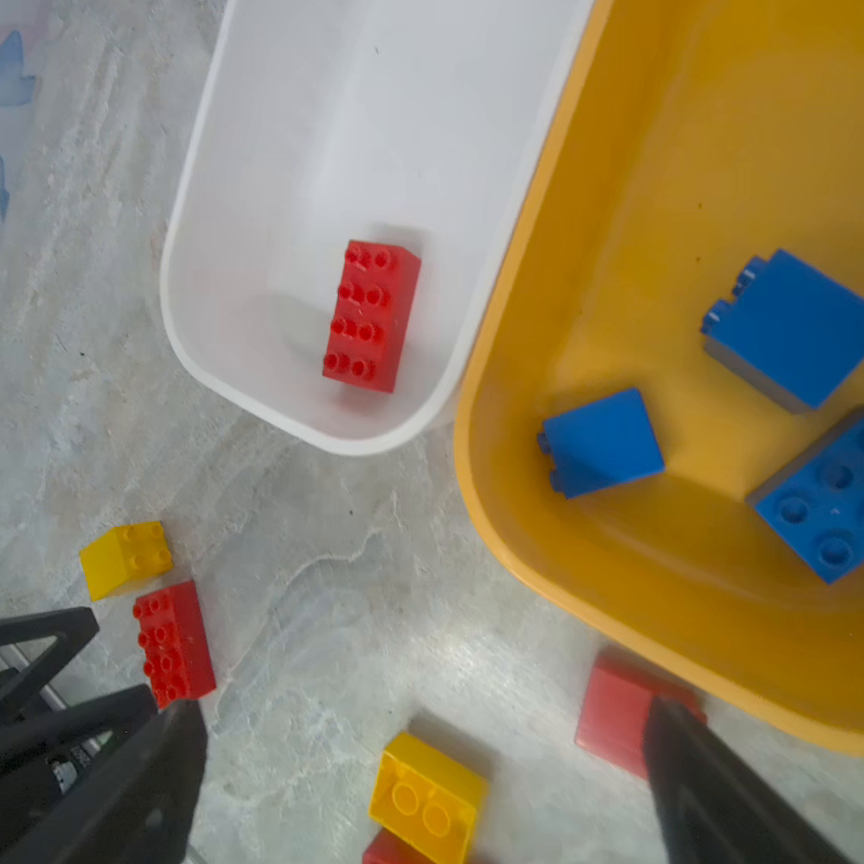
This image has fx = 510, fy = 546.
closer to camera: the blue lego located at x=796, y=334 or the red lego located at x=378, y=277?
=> The blue lego.
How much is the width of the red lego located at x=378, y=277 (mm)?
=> 36 mm.
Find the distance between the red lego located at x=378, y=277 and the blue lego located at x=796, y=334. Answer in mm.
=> 165 mm.
